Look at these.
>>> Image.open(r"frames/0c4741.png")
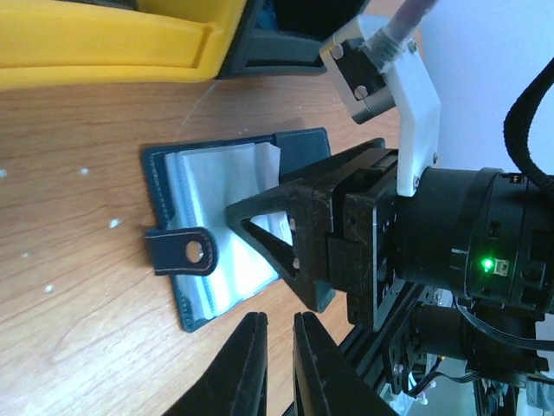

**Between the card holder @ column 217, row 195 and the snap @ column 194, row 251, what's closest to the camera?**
snap

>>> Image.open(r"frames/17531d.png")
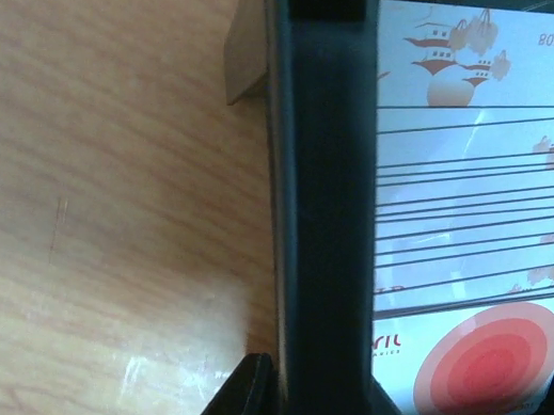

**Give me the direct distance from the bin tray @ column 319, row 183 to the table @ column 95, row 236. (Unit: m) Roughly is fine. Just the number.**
0.08

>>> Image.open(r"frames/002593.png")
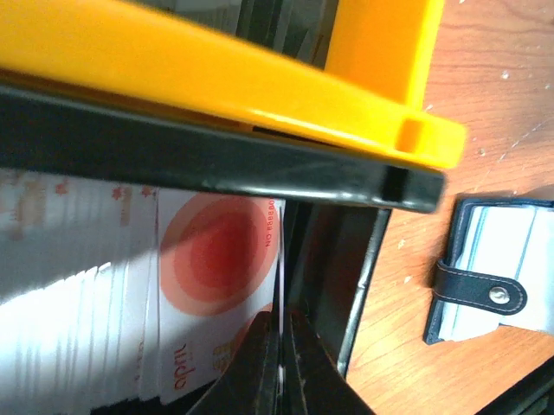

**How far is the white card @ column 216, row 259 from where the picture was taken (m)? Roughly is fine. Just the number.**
0.13

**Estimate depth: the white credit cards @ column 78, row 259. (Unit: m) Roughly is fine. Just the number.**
0.10

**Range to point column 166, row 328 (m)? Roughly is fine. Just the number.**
0.12

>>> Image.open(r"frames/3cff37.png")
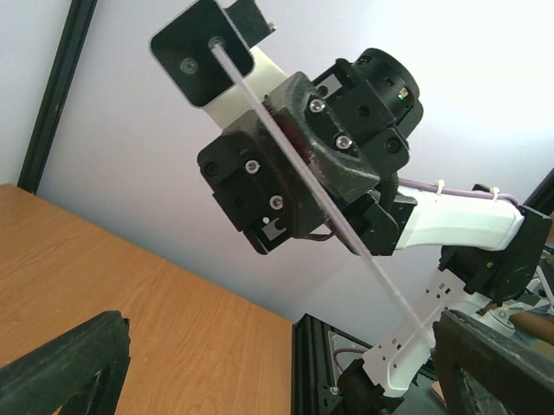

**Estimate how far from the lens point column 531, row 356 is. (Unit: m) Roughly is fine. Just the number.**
0.06

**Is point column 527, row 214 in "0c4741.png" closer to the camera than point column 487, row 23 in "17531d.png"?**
no

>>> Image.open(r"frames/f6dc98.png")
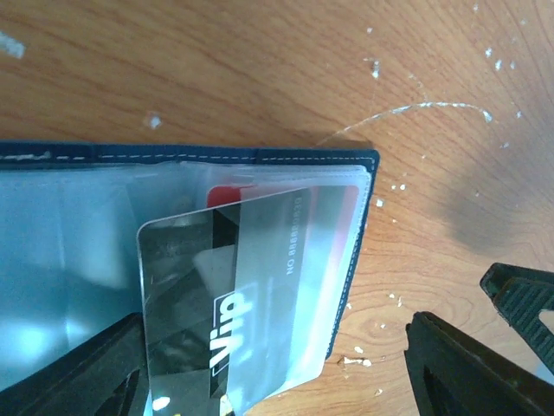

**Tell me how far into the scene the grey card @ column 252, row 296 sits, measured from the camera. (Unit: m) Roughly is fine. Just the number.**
0.11

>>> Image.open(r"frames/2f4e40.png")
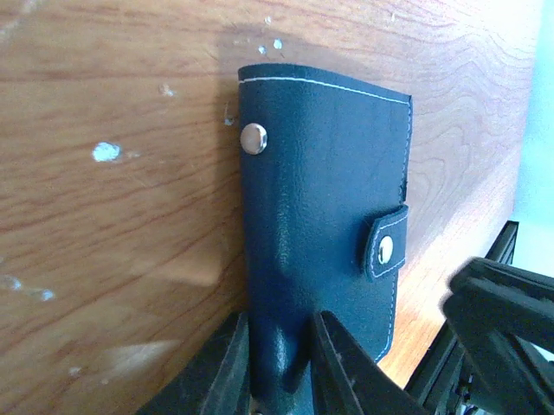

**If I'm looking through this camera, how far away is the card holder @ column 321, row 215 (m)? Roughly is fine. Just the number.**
0.09

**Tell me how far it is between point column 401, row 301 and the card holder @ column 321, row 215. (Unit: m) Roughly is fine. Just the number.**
0.14

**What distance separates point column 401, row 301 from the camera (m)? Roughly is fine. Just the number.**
0.20

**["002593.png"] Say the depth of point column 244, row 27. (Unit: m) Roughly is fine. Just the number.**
0.12

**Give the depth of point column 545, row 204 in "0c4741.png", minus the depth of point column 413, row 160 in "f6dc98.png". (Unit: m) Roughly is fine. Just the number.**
-0.03

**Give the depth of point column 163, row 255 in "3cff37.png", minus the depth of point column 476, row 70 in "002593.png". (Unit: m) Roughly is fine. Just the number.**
0.63

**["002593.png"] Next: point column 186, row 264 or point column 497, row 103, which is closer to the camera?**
point column 186, row 264

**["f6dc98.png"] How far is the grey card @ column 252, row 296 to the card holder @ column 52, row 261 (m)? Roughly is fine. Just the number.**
0.05

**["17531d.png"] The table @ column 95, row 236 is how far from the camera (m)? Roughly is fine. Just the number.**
0.11

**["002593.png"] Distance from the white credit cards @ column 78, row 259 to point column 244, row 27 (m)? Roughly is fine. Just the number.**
0.10

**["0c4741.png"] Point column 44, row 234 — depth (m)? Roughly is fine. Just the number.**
0.14

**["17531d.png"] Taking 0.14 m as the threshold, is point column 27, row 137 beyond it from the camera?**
no

